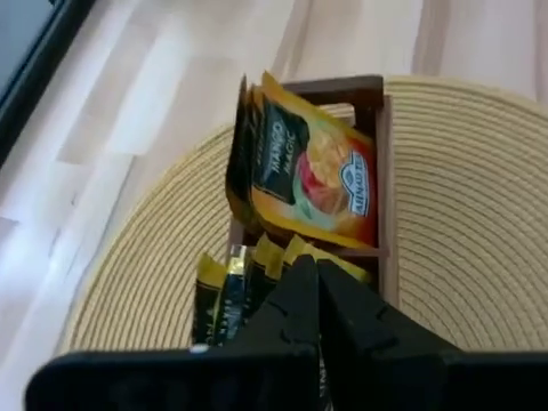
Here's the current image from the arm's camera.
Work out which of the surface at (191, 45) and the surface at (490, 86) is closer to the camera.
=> The surface at (490, 86)
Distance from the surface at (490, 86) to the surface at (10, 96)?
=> About 377 millimeters
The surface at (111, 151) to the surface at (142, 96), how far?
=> About 53 millimeters
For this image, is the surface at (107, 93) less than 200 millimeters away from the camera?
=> No
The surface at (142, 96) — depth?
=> About 307 millimeters
